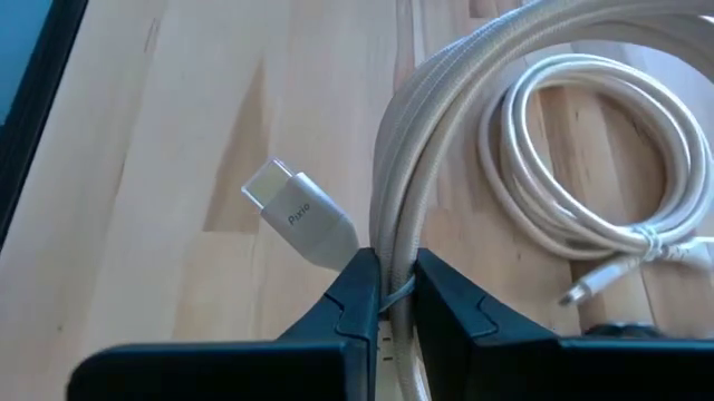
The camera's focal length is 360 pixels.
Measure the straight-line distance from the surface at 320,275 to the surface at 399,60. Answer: Looks like 15.7 centimetres.
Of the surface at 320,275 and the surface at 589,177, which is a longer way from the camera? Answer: The surface at 589,177 is the more distant one.
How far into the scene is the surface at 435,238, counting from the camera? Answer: Maybe 21.2 centimetres.
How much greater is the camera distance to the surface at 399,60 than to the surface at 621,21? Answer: The gap is 15.4 centimetres.
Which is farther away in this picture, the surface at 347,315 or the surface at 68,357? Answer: The surface at 68,357 is further away.
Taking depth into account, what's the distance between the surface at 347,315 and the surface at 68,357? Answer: It's about 18.8 centimetres.
